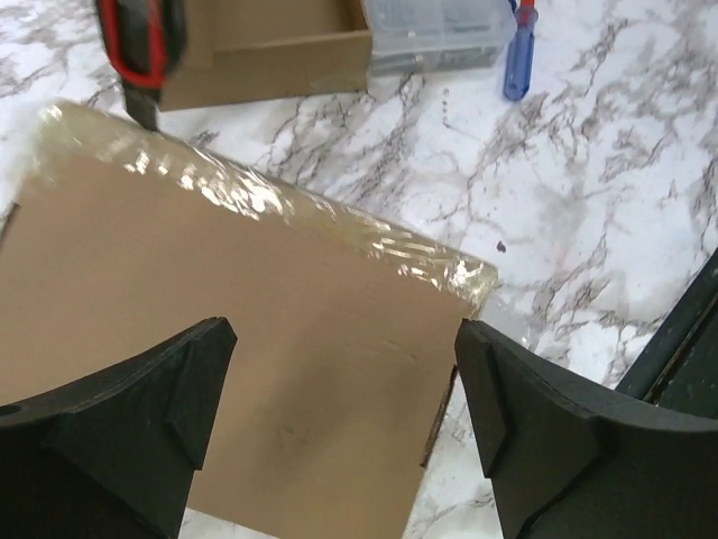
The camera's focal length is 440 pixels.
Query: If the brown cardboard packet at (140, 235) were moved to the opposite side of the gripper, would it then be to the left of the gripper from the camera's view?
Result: no
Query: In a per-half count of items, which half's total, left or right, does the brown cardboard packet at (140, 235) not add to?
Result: right
